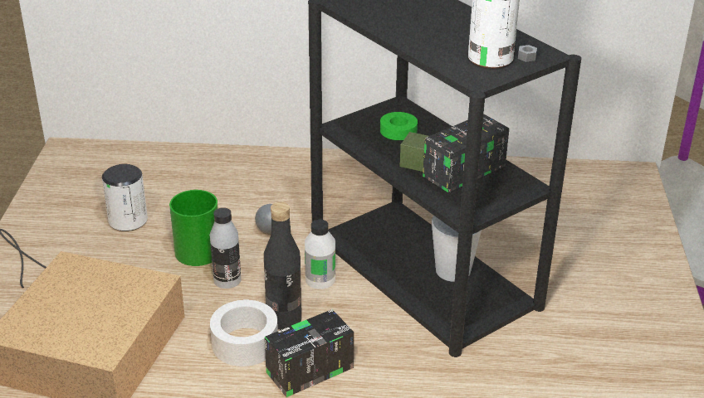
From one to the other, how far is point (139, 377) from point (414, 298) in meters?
0.487

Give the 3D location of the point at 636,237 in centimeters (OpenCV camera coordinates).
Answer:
(53.9, 7.3, 198.7)

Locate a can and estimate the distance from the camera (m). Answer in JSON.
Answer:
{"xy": [124, 197], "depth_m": 1.941}

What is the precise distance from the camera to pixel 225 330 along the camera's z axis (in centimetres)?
174.0

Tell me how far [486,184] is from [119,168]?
711 mm

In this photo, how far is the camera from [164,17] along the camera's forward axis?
6.867 ft

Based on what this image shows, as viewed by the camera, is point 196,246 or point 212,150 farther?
point 212,150

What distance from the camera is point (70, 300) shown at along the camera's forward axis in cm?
168.0

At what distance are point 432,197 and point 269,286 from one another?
0.306 m

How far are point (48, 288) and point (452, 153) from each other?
0.689 meters

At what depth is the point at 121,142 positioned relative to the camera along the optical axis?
7.402 ft

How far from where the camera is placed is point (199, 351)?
1.717 meters

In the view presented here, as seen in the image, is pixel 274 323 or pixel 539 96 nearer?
pixel 274 323

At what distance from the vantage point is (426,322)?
1764 millimetres

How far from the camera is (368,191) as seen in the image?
2.106 m

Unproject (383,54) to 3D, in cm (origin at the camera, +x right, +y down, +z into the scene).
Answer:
(6.3, -29.1, 210.8)

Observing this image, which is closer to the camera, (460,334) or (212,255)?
(460,334)

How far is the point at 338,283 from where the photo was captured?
1864 millimetres
